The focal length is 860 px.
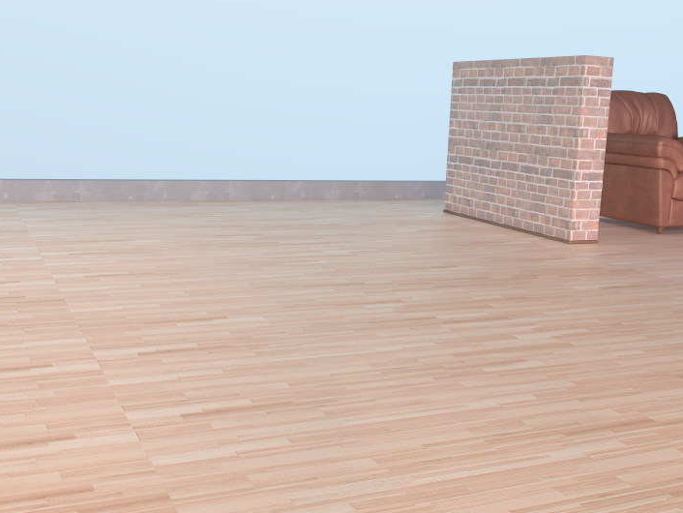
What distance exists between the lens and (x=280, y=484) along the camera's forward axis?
1664 mm

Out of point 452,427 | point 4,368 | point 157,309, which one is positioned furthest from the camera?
point 157,309

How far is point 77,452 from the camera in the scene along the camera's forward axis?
1.78 metres

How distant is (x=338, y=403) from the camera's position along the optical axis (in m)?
2.13

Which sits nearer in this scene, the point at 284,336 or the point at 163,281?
the point at 284,336

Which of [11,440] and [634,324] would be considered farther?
[634,324]

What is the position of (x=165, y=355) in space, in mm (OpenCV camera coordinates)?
(-500, 283, 2461)

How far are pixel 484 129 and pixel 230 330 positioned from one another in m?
3.34

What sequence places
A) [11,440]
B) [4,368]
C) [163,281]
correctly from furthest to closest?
[163,281] → [4,368] → [11,440]

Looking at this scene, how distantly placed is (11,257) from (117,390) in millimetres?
1898

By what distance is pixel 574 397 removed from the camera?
7.34ft

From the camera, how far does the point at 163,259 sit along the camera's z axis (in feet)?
12.8

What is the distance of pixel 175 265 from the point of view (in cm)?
378

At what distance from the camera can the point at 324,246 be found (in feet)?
14.6

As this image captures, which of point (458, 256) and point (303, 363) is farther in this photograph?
point (458, 256)

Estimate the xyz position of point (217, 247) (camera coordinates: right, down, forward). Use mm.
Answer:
(-618, -46, 4287)

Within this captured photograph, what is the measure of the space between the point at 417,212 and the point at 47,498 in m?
4.67

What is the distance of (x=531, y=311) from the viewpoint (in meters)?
3.19

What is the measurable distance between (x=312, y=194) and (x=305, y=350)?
4.11 m

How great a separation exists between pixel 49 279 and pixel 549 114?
3009 millimetres

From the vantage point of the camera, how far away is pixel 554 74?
4949 millimetres

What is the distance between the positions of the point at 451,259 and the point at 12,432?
2676 millimetres

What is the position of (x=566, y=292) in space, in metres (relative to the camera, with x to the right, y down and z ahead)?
(0.93, 0.15, 3.54)
